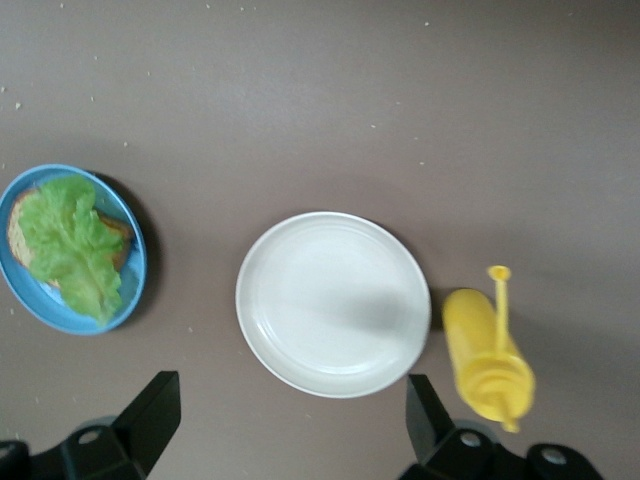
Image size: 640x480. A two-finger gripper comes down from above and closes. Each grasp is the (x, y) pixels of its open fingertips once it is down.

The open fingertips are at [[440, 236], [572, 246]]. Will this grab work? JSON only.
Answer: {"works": false, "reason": "off_balance"}

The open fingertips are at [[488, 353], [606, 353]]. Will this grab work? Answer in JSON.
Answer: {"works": false, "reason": "finger_hits_object"}

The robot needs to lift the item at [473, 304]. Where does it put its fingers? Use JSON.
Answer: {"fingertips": [[450, 357], [531, 368]]}

